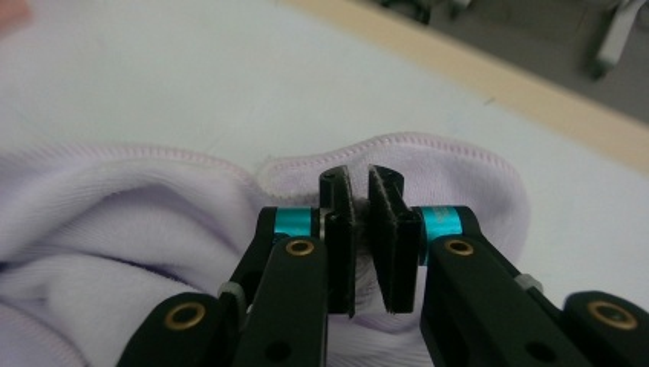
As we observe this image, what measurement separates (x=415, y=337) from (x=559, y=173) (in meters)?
0.145

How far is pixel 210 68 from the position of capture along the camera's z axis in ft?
0.726

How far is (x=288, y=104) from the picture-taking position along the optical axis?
211 mm

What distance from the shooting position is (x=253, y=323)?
5.0 centimetres

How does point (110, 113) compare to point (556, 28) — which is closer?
point (110, 113)

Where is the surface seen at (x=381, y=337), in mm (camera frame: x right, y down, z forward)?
(22, 59, 127)

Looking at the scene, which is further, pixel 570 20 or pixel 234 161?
pixel 570 20

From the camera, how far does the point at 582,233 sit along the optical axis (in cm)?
18.2

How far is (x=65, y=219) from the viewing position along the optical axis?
0.464 ft

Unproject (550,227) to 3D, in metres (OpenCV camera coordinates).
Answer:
(0.125, 0.024, 0.183)

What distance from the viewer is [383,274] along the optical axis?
84mm

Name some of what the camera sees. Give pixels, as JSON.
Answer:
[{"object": "stitched hem", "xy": [429, 146]}]

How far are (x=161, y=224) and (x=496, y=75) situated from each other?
0.235 m

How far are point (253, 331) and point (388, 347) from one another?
0.093m

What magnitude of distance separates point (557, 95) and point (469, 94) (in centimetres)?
6.7

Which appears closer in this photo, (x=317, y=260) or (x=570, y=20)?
(x=317, y=260)

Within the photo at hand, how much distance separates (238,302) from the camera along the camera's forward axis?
6.2 centimetres

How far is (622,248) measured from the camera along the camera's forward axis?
18.0 cm
